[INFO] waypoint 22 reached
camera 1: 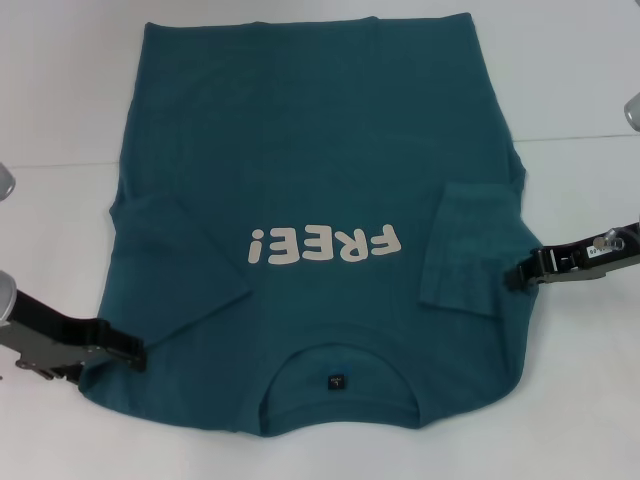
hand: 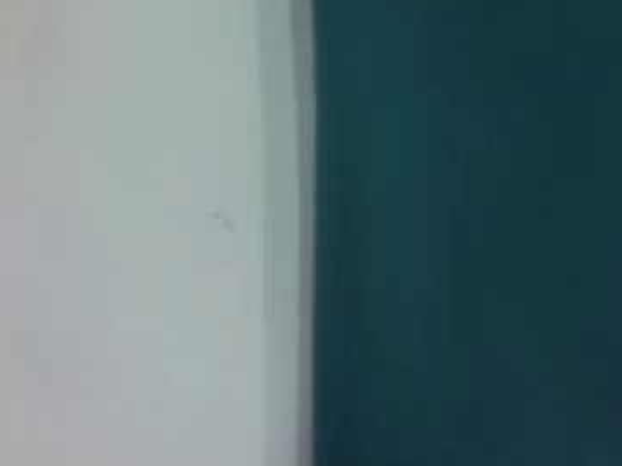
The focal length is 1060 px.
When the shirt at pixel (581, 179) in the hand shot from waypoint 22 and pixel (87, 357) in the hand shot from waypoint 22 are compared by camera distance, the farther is the shirt at pixel (581, 179) in the hand shot from waypoint 22.
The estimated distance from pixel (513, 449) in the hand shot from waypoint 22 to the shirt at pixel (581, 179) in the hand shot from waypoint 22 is 0.057 m.
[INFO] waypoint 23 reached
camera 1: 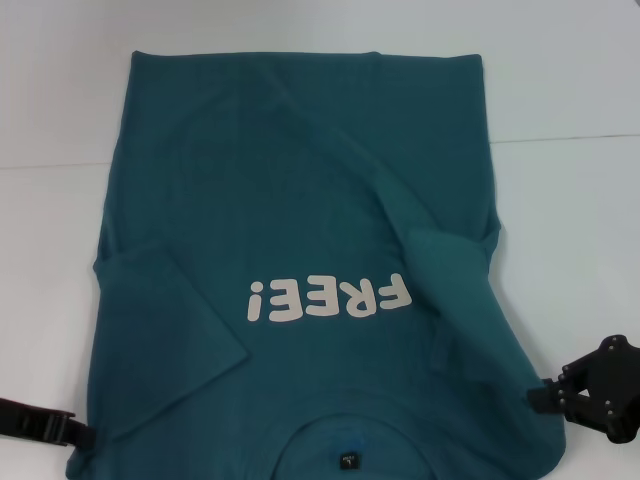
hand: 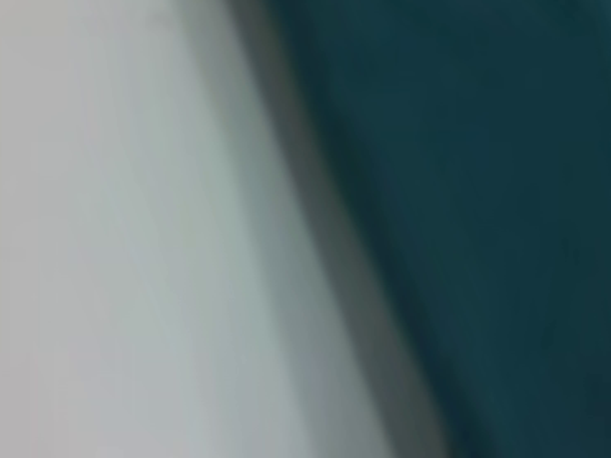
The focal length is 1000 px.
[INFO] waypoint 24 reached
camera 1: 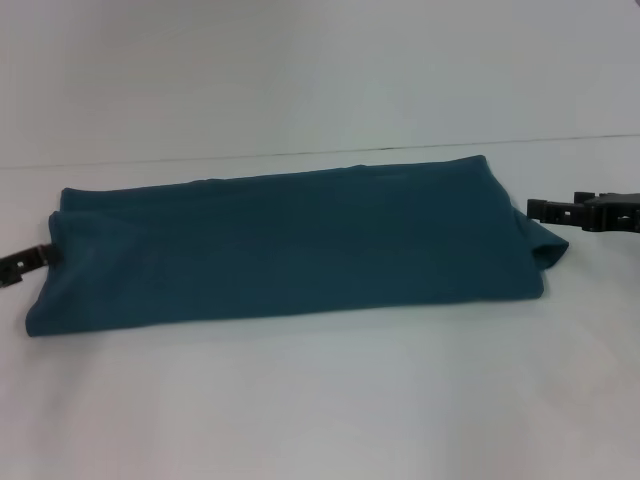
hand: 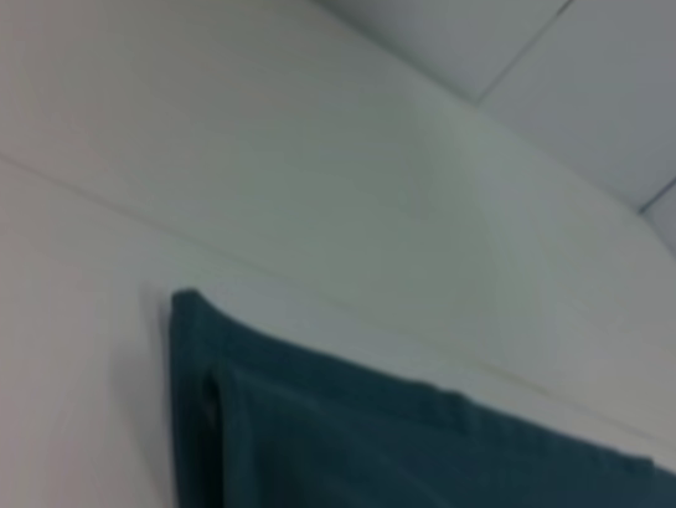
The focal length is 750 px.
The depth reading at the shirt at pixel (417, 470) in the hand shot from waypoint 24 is 0.371 m.
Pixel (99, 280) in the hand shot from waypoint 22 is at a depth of 0.183 m.
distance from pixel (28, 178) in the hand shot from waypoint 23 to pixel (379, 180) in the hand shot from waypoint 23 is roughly 0.071 m
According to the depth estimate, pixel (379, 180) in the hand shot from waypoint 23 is 0.214 m from the camera.
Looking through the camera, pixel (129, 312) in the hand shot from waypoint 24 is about 0.320 m away.
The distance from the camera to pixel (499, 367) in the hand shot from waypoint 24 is 0.518 m.
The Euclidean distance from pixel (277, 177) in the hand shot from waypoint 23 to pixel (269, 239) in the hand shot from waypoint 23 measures 0.014 m.
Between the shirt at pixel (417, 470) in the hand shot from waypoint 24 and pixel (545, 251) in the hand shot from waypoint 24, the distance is 0.463 m.
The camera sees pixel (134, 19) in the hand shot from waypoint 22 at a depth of 0.192 m.
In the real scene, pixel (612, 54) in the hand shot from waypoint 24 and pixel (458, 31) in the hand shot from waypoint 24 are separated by 0.225 m, point to point.
